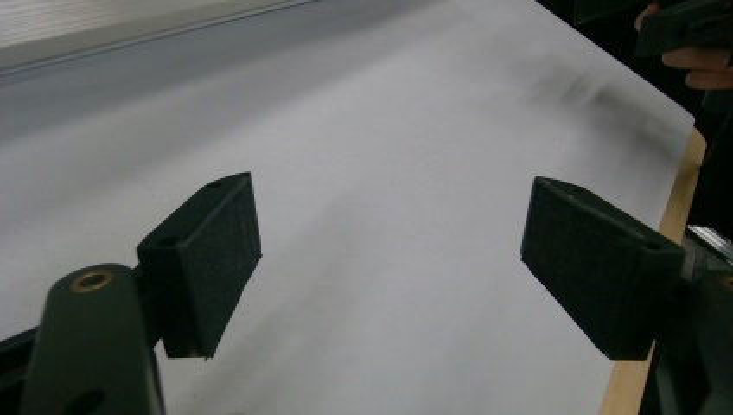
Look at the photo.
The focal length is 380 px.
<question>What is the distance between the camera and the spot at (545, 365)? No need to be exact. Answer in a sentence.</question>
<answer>The depth is 18 centimeters.</answer>
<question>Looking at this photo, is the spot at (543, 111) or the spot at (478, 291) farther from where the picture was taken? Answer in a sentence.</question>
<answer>The farther one is the spot at (543, 111).</answer>
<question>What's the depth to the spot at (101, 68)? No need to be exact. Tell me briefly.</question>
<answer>19 centimeters.</answer>
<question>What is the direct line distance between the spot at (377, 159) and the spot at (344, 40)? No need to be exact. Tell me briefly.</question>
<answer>Straight line: 11 centimeters.</answer>
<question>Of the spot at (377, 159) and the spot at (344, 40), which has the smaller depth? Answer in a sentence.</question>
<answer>The spot at (377, 159) is closest.</answer>
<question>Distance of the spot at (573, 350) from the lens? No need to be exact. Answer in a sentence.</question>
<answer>The spot at (573, 350) sits about 19 centimeters away.</answer>
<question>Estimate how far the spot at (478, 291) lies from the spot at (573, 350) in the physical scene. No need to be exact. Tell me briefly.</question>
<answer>~6 centimeters</answer>
